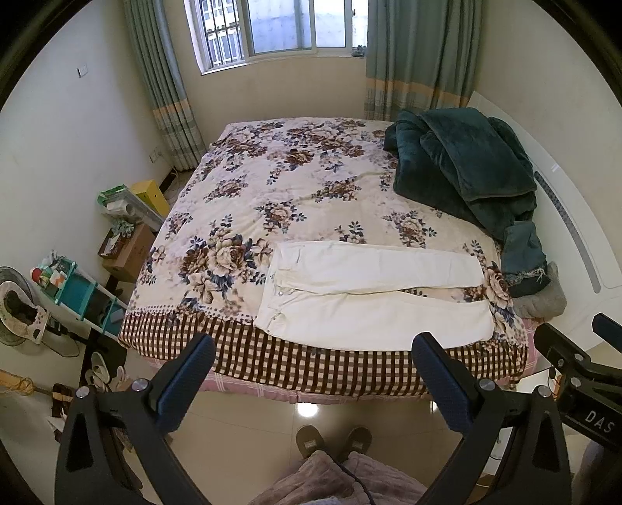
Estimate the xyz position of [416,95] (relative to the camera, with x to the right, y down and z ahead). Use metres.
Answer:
(0.808, -1.301, 1.388)

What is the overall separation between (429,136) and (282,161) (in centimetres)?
80.4

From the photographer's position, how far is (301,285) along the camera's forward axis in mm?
799

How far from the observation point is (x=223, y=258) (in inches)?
34.62

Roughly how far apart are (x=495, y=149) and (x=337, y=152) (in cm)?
85.8

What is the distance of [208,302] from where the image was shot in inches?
30.67

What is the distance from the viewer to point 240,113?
1.70 meters

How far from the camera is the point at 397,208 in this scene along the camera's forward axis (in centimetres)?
100.6

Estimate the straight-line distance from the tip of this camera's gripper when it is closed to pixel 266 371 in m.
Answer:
0.62

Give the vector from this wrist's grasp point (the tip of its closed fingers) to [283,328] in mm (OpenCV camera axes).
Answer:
(-94, 174, 586)

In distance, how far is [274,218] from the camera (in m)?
0.99

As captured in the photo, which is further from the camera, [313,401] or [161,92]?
[161,92]

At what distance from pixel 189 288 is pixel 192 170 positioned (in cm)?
177.8

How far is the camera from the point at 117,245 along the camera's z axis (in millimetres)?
1247

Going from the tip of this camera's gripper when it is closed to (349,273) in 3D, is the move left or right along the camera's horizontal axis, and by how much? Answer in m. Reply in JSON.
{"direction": "right", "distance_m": 0.126}

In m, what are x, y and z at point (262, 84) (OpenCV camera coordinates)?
(-0.411, -1.422, 1.487)

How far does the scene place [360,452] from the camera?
777 millimetres

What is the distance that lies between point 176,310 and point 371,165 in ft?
3.79

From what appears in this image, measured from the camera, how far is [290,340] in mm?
694

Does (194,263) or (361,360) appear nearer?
(361,360)

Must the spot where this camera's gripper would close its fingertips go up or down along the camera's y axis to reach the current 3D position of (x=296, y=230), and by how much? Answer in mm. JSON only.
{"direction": "up", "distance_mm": 161}

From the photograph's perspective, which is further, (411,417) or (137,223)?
(137,223)

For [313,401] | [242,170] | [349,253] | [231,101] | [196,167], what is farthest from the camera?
[196,167]

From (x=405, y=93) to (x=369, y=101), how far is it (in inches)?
11.48

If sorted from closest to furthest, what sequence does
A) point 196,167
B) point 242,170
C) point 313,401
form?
1. point 313,401
2. point 242,170
3. point 196,167

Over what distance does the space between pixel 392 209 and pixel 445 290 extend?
1.410 ft

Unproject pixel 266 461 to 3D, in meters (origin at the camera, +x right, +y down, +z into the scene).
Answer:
(-0.217, 0.924, 0.793)
